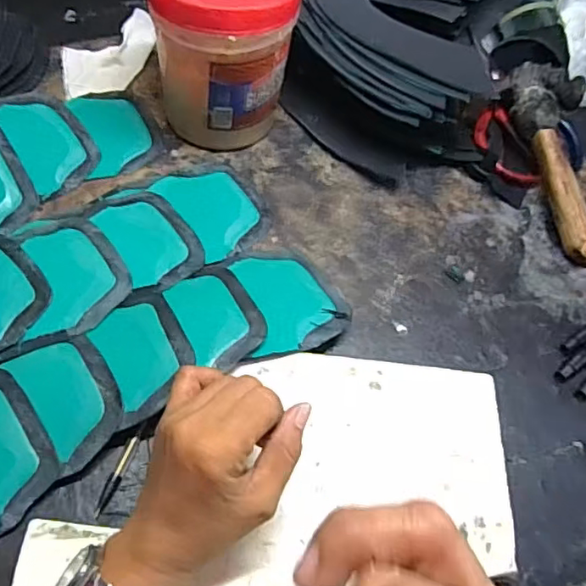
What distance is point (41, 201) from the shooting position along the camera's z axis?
473 millimetres

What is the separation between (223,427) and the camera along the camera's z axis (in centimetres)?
28.2

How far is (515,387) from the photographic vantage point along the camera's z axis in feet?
1.458

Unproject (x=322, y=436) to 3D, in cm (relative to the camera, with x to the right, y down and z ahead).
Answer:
(1.7, 9.7, 37.8)

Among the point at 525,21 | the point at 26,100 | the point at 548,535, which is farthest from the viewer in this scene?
the point at 525,21

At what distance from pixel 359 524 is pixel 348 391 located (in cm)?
26.2

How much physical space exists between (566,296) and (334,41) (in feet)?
0.965

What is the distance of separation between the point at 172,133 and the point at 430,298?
284mm

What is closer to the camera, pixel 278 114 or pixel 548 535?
pixel 548 535

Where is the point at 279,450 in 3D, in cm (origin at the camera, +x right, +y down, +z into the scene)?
(-0.9, 8.5, 29.9)

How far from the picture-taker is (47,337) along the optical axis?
39.6 cm

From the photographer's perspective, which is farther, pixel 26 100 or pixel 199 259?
pixel 26 100

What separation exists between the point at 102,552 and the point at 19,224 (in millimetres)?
290

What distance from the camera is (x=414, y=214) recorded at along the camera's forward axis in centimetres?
52.5

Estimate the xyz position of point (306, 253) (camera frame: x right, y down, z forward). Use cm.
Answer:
(0.8, -3.2, 48.6)

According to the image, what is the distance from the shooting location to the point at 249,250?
47.8 cm

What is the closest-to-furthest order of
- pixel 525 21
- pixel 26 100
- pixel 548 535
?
pixel 548 535
pixel 26 100
pixel 525 21

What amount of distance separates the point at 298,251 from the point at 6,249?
238 millimetres

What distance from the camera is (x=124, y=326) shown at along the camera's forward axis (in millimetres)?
406

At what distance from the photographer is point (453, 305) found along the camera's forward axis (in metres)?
0.477

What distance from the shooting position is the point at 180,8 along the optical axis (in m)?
0.420

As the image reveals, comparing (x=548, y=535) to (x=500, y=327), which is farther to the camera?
(x=500, y=327)
